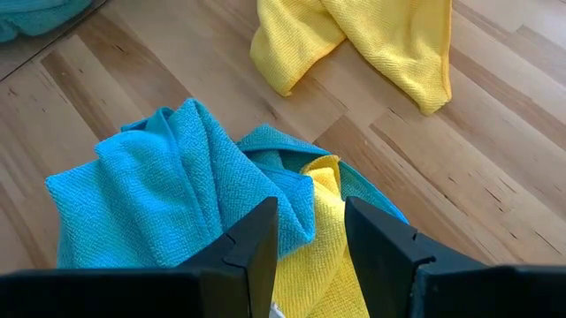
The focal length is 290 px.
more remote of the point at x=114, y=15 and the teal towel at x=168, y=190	The point at x=114, y=15.
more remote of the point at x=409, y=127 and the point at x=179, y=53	The point at x=179, y=53.
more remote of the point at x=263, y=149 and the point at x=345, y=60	The point at x=345, y=60.
